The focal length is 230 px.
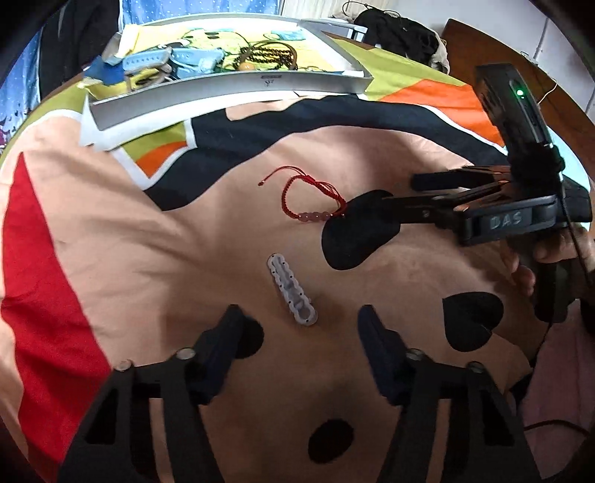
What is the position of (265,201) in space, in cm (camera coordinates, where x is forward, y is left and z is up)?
(18.0, 2.7, 3.9)

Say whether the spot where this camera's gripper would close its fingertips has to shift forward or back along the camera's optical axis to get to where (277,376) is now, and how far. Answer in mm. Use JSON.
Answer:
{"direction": "back", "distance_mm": 29}

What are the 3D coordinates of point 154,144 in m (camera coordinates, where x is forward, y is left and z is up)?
(0.157, 0.129, 0.094)

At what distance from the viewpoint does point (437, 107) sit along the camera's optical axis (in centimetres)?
25.3

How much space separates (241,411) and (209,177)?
16.6cm

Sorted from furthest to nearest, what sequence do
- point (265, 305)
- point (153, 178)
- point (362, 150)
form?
point (362, 150), point (153, 178), point (265, 305)

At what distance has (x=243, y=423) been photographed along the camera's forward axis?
8.3cm

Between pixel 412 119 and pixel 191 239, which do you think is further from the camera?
pixel 412 119

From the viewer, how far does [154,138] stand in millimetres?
157

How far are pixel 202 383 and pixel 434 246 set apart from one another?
0.662 feet

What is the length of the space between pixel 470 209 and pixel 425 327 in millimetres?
81

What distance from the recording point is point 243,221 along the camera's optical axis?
17.1cm

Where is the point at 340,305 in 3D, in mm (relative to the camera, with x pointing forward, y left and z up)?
(146, -27, -37)

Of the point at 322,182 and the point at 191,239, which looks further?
the point at 322,182

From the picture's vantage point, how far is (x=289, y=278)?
6.07 inches

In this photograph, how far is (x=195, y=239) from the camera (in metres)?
0.151

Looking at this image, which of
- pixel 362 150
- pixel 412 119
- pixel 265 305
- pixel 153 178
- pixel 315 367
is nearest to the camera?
pixel 315 367

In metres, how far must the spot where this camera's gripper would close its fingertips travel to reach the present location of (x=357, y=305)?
0.042

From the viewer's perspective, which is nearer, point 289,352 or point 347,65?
point 289,352

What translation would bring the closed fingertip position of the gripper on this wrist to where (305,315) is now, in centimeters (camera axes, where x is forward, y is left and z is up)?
(0.8, -0.5, -0.6)

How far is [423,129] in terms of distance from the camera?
24.2 cm

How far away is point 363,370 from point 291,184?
0.501ft

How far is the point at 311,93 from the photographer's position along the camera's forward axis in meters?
0.233

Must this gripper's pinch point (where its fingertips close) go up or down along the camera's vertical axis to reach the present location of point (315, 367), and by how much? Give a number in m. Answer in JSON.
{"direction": "down", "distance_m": 0.028}

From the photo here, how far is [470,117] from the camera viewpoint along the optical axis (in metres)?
0.242

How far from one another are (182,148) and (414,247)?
0.222 m

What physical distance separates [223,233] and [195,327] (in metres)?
0.077
